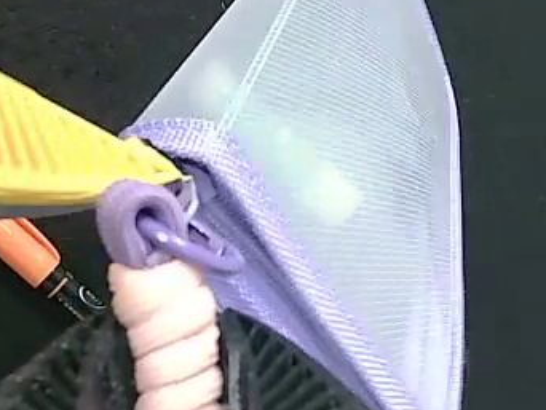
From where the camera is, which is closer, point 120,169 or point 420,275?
point 120,169

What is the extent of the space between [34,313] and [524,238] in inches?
9.08

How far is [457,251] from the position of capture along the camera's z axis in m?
0.330

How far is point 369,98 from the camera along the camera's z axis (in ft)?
1.042

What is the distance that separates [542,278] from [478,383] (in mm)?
68

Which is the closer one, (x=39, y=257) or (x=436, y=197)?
(x=39, y=257)

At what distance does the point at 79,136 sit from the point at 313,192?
0.156m

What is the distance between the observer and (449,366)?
0.305m

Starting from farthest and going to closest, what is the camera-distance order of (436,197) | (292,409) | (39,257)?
(436,197) > (39,257) > (292,409)

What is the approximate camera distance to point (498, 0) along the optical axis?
39.8 cm

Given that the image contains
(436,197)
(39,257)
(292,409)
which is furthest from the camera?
(436,197)

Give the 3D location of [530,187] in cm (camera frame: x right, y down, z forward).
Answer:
(12.6, -0.8, 36.5)

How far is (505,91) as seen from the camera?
0.378 meters

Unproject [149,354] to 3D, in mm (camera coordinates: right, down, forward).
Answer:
(-21, 25, 120)

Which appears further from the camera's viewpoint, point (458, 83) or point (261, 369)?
point (458, 83)

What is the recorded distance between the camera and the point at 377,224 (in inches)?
11.82

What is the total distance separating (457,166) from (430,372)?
10.3cm

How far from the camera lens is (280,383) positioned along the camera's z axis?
0.359 ft

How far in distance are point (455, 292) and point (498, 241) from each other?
0.040 meters

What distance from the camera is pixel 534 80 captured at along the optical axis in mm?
391

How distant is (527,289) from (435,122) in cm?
8.9

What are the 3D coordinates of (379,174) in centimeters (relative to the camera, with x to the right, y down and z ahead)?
(4.4, -1.3, 30.8)

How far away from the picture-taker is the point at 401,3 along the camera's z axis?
35.5 centimetres
